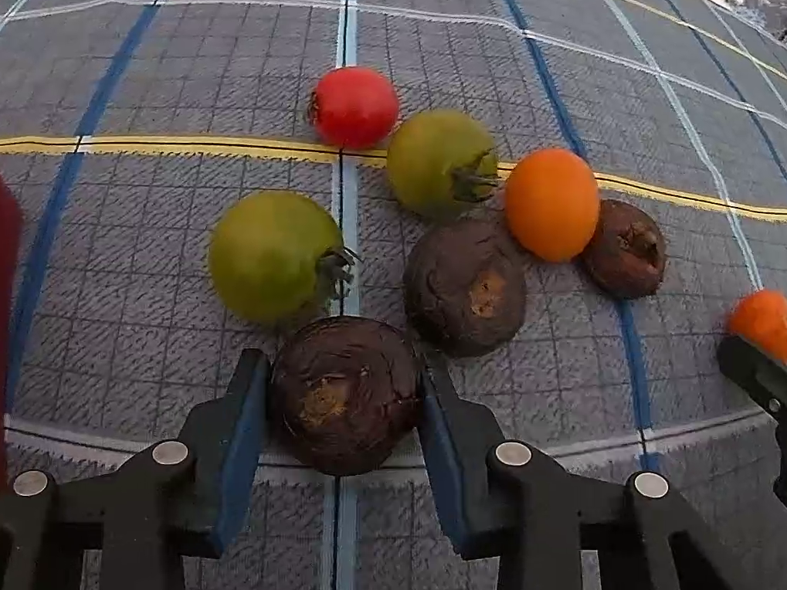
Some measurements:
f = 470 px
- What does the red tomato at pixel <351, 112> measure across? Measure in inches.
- It's about 1.2 inches across.
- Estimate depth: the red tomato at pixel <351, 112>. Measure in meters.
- 0.156 meters.
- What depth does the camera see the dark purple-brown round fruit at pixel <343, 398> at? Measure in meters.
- 0.101 meters.
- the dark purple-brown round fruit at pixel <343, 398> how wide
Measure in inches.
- The dark purple-brown round fruit at pixel <343, 398>: about 1.4 inches.
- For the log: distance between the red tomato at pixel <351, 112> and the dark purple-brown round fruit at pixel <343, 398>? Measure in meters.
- That's roughly 0.095 meters.
